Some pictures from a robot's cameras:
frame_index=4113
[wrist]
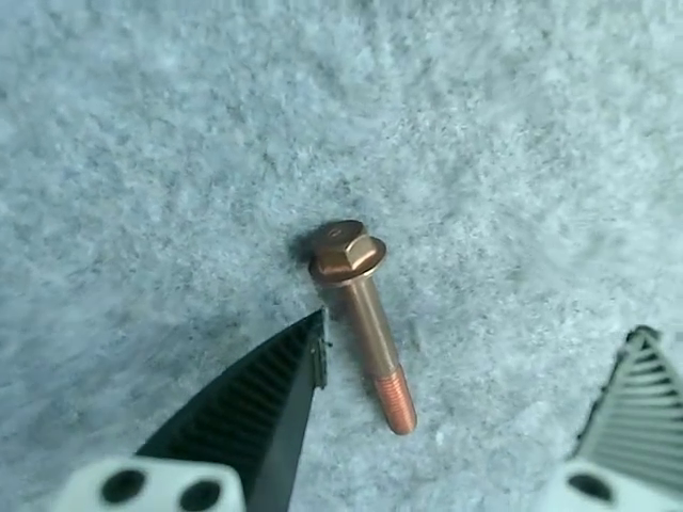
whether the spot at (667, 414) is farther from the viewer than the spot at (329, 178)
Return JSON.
{"value": false}

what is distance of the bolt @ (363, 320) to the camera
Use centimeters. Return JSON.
{"value_cm": 13.1}

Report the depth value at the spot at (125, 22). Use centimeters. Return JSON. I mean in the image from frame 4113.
{"value_cm": 10.2}

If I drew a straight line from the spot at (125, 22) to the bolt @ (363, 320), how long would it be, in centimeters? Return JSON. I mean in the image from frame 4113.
{"value_cm": 8.9}

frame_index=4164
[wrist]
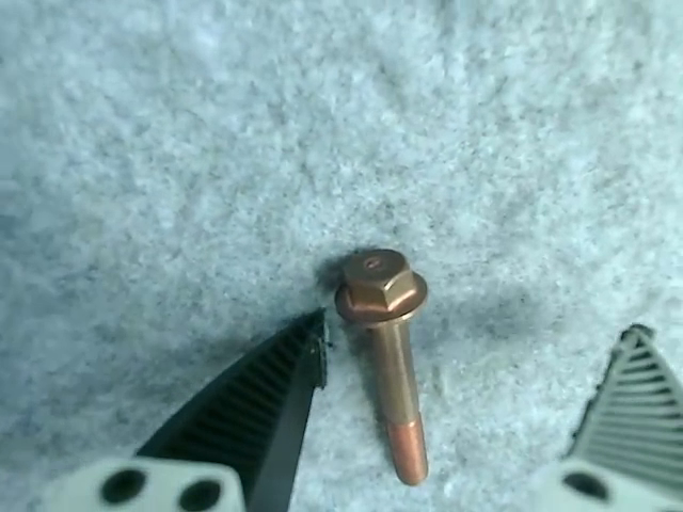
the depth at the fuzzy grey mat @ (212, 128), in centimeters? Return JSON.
{"value_cm": 9.5}

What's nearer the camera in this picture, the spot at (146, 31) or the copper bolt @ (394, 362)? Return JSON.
{"value": "spot at (146, 31)"}

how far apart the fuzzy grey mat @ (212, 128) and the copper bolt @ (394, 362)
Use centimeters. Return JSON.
{"value_cm": 6.5}

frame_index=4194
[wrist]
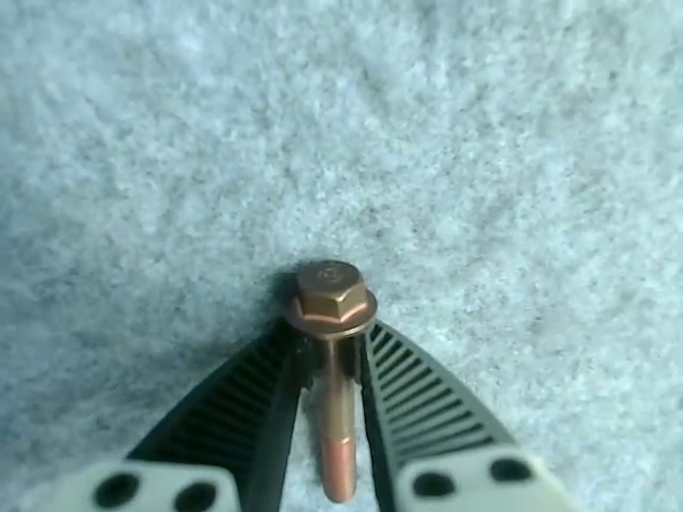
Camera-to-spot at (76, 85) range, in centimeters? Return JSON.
{"value_cm": 8.8}

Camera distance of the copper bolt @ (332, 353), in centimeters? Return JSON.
{"value_cm": 11.0}

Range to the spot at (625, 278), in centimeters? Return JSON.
{"value_cm": 13.9}

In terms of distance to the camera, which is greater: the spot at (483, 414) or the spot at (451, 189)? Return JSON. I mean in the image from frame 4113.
{"value": "spot at (483, 414)"}

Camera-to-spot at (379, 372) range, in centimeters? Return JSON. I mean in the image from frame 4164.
{"value_cm": 11.8}

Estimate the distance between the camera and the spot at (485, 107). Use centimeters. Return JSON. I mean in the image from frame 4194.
{"value_cm": 10.9}

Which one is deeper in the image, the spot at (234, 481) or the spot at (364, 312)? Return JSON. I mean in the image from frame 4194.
{"value": "spot at (364, 312)"}

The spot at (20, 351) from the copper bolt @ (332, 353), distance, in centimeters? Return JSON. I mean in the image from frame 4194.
{"value_cm": 6.7}

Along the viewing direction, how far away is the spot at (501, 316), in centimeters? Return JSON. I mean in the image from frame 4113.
{"value_cm": 15.5}

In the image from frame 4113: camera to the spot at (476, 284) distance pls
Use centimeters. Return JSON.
{"value_cm": 14.9}

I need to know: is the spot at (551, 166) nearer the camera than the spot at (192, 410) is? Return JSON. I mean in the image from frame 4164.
{"value": false}

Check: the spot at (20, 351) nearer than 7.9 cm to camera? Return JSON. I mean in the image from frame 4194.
{"value": false}

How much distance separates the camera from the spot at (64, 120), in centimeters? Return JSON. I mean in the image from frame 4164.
{"value_cm": 8.8}

